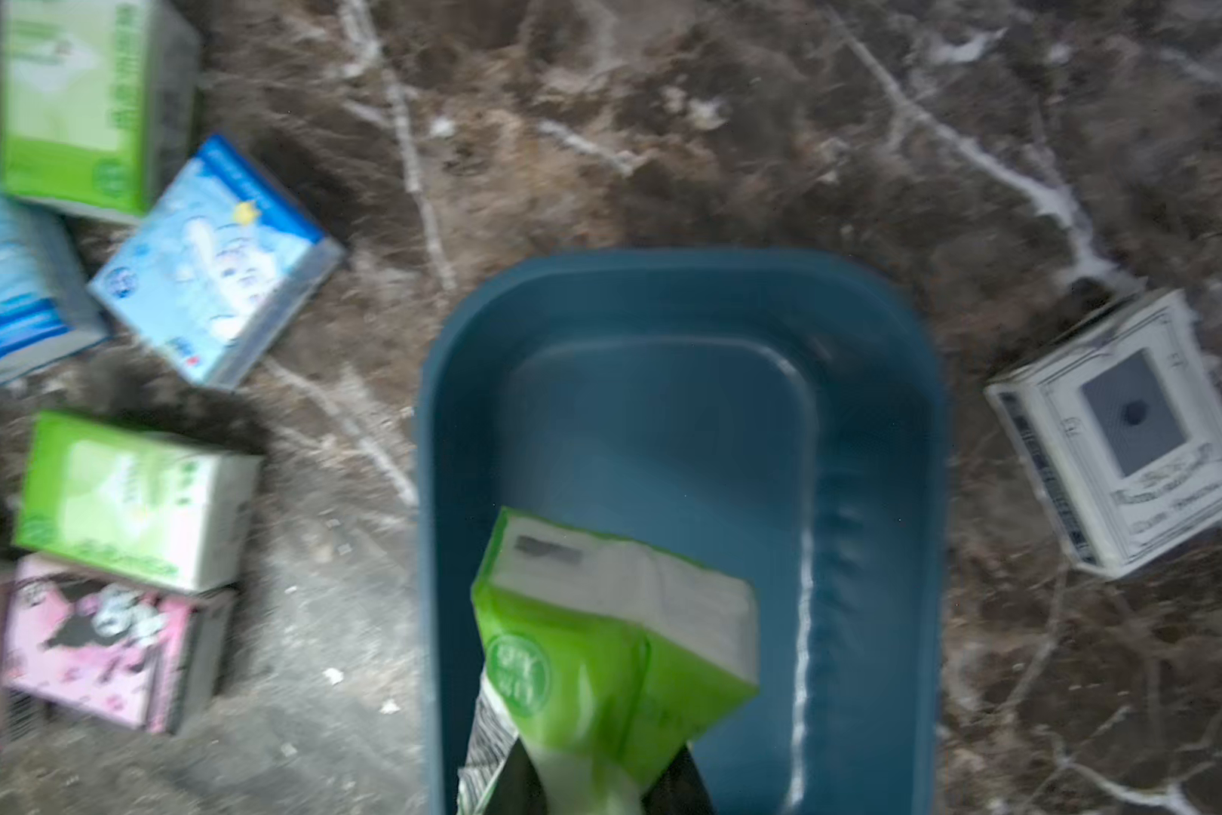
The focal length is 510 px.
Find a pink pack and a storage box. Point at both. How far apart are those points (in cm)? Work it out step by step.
Pink pack: at (112, 648), depth: about 20.2 cm
Storage box: at (1119, 422), depth: about 19.8 cm
Gap in the image plane: about 40.7 cm
Depth gap = 20.2 - 19.8 = 0.4 cm
Distance = sqrt(gap in the image plane^2 + depth gap^2) = sqrt(40.7^2 + 0.4^2) = 40.7 cm
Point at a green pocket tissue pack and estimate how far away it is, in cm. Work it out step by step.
Position in the image: (138, 500)
Edges: (120, 574), (151, 432)
Size in pixels = sqrt((151 - 120)^2 + (574 - 432)^2) = 145 px
Real size: about 5.5 cm
Distance from the camera = focal length * real size / size in pixels = 510 * 5.5 / 145 = 19.3 cm
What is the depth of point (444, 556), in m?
0.171
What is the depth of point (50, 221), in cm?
20.6
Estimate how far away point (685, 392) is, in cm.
21.5
